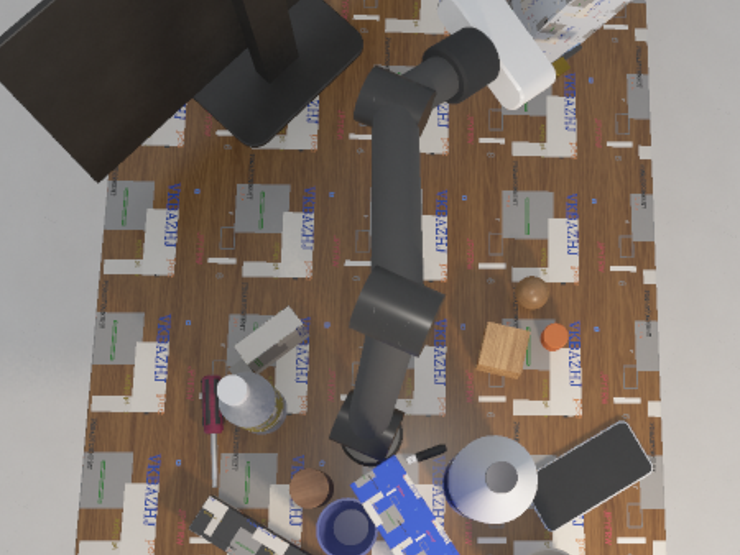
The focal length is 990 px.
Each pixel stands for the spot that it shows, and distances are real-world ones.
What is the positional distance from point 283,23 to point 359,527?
2.047 feet

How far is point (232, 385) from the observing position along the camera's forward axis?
3.385 feet

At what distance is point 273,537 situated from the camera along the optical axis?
118.7 cm

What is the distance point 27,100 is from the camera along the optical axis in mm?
1005

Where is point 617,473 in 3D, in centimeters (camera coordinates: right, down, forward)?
(30.8, 24.5, 121.5)

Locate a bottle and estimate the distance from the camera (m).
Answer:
[490, 480], 0.923 m

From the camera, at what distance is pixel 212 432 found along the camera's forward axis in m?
1.23

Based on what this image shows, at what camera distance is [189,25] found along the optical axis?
3.712 feet

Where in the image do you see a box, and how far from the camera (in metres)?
(425, 552), 0.935 metres

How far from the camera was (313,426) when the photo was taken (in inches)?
49.20

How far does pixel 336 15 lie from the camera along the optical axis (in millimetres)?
1360

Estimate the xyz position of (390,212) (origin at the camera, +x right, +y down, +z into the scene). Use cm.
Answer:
(1.8, -5.7, 87.5)

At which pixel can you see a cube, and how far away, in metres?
(502,350), 1.208 metres

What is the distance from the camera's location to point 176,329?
1.28 m

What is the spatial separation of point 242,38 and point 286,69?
10.7cm
